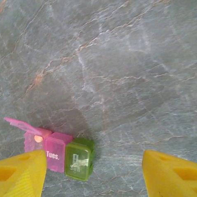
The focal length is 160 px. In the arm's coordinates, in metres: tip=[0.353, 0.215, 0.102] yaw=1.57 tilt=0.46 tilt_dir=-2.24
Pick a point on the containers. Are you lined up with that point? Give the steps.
Containers: pixel (59, 154)
Where the gripper would land: (123, 117)
Gap right in the image ~ -0.065 m
Gap up in the image ~ -0.042 m
Image right, in the arm's axes = (cos(yaw), sin(yaw)) = (cos(1.57), sin(1.57)) = (0.001, 1.000)
Image up, in the arm's axes = (-sin(yaw), cos(yaw)) = (-1.000, 0.001)
Move = gap right * image right + gap up * image up = -0.065 * (0.001, 1.000) + (-0.042) * (-1.000, 0.001) = (0.042, -0.065) m
Target = tip + move = (0.353, 0.215) + (0.042, -0.065) = (0.395, 0.150) m
Distance to move = sqrt(0.042**2 + (-0.065)**2) = 0.077 m
Lined up (within 0.02 m)? 0.077 >= 0.02, so no
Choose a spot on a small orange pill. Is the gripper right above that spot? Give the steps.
Small orange pill: pixel (38, 138)
Where the gripper would land: (123, 117)
Gap right in the image ~ -0.096 m
Gap up in the image ~ -0.030 m
Image right, in the arm's axes = (cos(yaw), sin(yaw)) = (cos(1.57), sin(1.57)) = (0.001, 1.000)
Image up, in the arm's axes = (-sin(yaw), cos(yaw)) = (-1.000, 0.001)
Move = gap right * image right + gap up * image up = -0.096 * (0.001, 1.000) + (-0.030) * (-1.000, 0.001) = (0.030, -0.096) m
Target = tip + move = (0.353, 0.215) + (0.030, -0.096) = (0.383, 0.119) m
Distance to move = sqrt(0.030**2 + (-0.096)**2) = 0.101 m
Lined up (within 0.02 m)? 0.101 >= 0.02, so no
